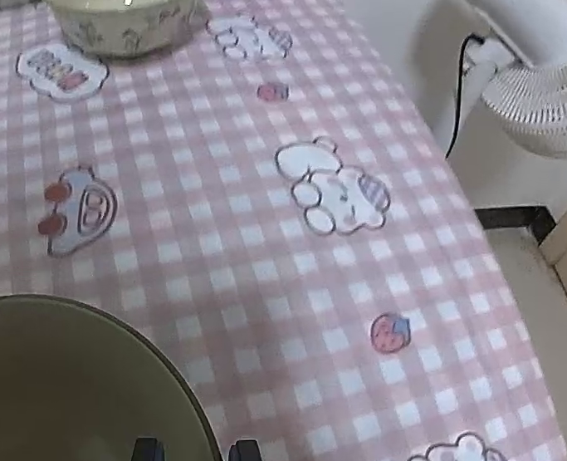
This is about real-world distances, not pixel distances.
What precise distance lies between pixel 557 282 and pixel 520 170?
0.359 metres

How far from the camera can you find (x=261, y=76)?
1.280 feet

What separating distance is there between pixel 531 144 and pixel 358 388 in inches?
19.50

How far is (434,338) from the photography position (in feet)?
0.898

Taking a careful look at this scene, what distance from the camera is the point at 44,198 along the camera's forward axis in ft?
0.962

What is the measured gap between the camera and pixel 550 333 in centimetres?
118.9

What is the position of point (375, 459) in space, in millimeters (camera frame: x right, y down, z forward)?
(48, 108, 229)

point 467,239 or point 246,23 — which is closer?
point 467,239

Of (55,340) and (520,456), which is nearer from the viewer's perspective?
(55,340)

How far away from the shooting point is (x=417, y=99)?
0.864 meters

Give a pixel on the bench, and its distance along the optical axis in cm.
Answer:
(197, 223), 29.5 cm

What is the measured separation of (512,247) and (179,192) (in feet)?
4.038

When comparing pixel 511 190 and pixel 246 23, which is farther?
pixel 511 190

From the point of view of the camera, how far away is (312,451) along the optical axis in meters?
0.227

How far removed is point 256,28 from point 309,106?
0.113 metres

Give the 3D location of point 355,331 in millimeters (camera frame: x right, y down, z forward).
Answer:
(39, 52, 269)

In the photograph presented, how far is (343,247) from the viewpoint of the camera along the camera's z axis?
30.1 cm

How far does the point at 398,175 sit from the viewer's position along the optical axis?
0.344 m
